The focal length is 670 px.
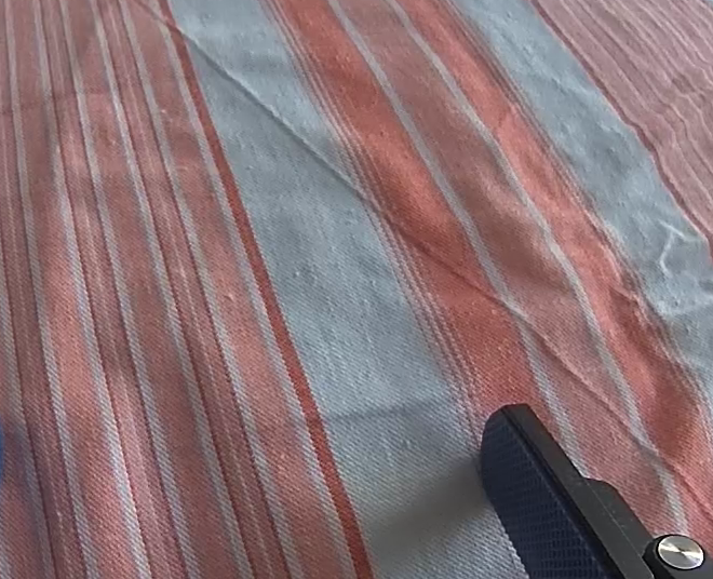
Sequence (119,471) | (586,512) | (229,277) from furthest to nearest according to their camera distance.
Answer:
1. (229,277)
2. (119,471)
3. (586,512)

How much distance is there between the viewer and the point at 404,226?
0.142 meters

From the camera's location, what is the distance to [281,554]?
107mm

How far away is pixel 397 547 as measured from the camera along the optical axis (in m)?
0.111

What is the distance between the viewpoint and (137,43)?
15.7cm

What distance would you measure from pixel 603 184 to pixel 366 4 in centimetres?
8.2

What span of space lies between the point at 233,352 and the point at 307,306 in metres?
0.017

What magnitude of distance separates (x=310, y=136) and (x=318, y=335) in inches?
1.92

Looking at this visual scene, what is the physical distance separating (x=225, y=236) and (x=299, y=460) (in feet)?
0.160

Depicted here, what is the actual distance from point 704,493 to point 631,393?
0.028 meters

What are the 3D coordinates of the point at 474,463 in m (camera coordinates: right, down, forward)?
(0.023, 0.032, 0.120)

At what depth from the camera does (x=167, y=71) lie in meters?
0.154

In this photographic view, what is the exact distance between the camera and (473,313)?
0.440 feet

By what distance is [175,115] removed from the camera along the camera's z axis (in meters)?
0.148

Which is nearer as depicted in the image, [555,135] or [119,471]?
[119,471]

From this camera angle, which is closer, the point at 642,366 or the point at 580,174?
the point at 642,366

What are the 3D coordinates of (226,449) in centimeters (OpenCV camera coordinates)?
(-2.2, 2.9, 11.4)

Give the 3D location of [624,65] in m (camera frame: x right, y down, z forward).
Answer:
(0.082, -0.064, 0.180)

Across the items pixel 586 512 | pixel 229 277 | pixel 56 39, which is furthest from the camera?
pixel 56 39

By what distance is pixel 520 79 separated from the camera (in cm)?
16.9

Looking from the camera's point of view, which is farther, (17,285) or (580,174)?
(580,174)

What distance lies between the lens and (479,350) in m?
0.131

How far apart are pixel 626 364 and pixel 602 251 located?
0.090 ft
